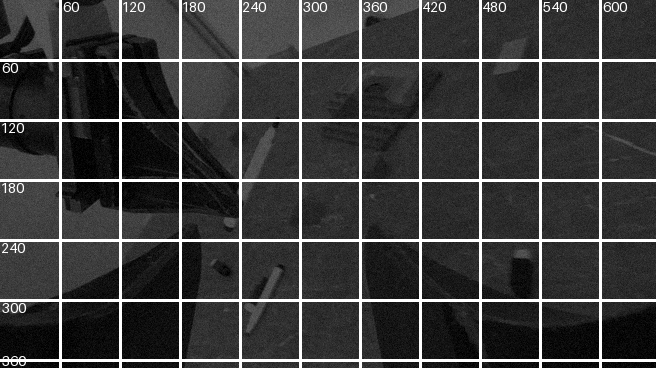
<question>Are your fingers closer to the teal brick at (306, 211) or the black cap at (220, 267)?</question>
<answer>the teal brick</answer>
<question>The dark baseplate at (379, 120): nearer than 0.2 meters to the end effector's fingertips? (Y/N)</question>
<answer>N</answer>
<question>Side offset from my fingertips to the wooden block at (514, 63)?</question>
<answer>right 0.228 meters</answer>
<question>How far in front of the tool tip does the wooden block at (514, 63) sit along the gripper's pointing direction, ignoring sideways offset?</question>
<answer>approximately 0.265 meters</answer>
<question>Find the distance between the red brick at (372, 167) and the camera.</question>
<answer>approximately 0.439 meters</answer>
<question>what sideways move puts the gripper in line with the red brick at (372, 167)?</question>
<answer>right 0.093 meters</answer>
